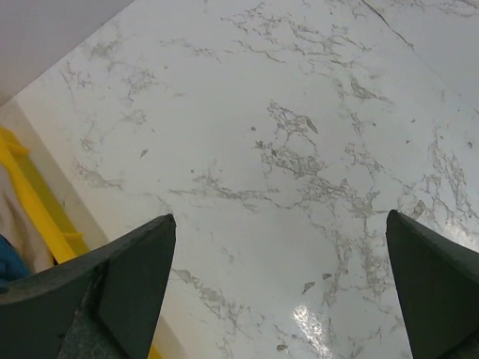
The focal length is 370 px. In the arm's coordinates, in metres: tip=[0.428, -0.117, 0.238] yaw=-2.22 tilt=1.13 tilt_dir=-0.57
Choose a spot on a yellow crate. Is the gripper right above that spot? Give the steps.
Yellow crate: pixel (33, 204)
Where the gripper would land: (320, 249)
Offset right in the image ~ -0.263 m
Offset up in the image ~ 0.042 m
Image right, in the arm's axes = (cos(yaw), sin(yaw)) = (cos(-2.22), sin(-2.22)) = (-0.605, -0.797)
Image up, in the arm's axes = (-sin(yaw), cos(yaw)) = (0.797, -0.605)
Move = offset right * image right + offset up * image up = -0.263 * (-0.605, -0.797) + 0.042 * (0.797, -0.605) = (0.193, 0.184) m
Target = tip + move = (0.428, -0.117) + (0.193, 0.184) = (0.621, 0.067) m
Distance to move = sqrt(0.193**2 + 0.184**2) = 0.267 m
Lined up (within 0.02 m)? 0.267 >= 0.02, so no
